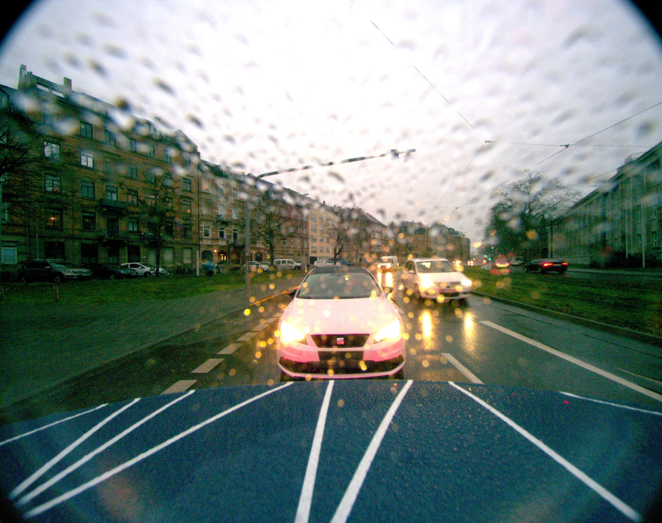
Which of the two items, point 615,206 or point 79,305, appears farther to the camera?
point 615,206

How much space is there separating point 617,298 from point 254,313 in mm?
13283

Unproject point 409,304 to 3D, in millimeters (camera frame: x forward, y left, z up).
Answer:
(8729, -2881, -1510)

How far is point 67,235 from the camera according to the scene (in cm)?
2484

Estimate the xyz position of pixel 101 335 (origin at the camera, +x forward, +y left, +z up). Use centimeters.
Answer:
(536, 533, -164)

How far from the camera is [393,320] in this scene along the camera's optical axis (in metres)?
3.37

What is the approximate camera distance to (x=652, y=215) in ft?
83.3

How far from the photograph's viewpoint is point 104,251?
27.3m

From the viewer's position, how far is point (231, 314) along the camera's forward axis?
7908 mm

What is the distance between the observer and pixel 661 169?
75.9 feet

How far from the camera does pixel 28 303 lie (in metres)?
8.84

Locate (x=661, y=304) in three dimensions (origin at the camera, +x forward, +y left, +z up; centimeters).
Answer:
(726, -1029, -124)

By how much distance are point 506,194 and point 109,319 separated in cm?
5680

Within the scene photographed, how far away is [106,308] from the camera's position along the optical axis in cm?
809

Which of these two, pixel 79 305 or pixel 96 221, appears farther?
pixel 96 221

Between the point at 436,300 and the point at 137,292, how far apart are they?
1457 centimetres

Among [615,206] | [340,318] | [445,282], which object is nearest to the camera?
[340,318]

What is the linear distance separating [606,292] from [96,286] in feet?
88.6

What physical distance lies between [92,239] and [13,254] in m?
5.66

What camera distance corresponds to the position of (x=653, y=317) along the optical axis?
5.80 meters

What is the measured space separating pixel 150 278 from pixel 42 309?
38.4 feet

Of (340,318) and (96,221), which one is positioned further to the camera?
(96,221)

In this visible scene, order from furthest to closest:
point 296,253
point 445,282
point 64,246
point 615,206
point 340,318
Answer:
point 296,253, point 615,206, point 64,246, point 445,282, point 340,318
